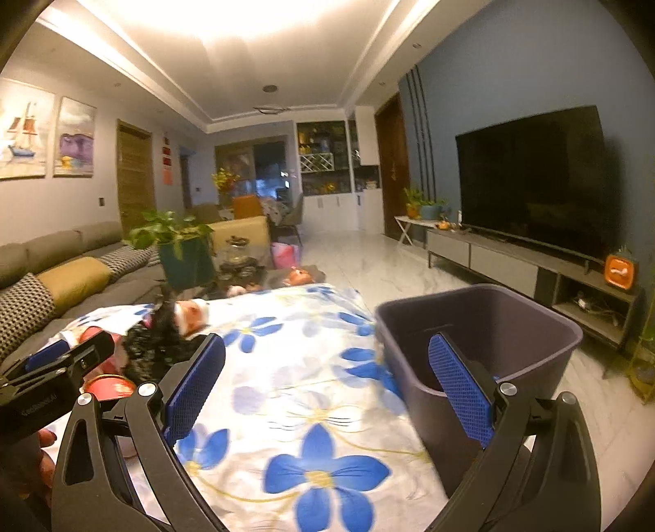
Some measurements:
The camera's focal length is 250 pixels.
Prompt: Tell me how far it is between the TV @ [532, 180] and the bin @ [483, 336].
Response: Roughly 146 centimeters.

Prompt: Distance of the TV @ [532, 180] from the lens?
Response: I'd estimate 115 centimeters.

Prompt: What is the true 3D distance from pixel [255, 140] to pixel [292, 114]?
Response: About 91 centimeters.

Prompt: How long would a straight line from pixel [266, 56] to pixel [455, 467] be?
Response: Roughly 360 centimeters in a straight line.

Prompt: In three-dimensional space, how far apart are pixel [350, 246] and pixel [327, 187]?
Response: About 187 centimeters, straight-line.

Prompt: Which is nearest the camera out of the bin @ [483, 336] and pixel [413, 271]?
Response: The closer one is the bin @ [483, 336].

